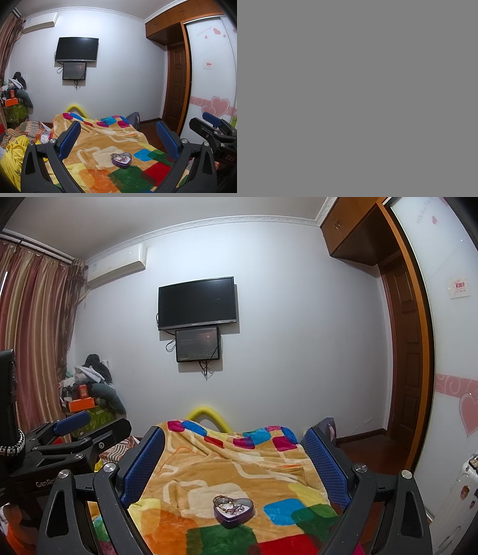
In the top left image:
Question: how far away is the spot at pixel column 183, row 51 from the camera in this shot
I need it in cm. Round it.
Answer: 147 cm.

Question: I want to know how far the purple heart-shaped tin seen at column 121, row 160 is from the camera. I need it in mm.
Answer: 363 mm.

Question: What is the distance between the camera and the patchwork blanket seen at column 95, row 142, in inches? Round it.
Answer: 19 in.

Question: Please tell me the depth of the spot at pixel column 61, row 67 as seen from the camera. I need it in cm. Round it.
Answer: 126 cm.

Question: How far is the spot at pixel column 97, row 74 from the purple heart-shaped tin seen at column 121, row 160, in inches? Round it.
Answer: 55 in.

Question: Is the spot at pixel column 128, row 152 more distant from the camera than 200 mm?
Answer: Yes.

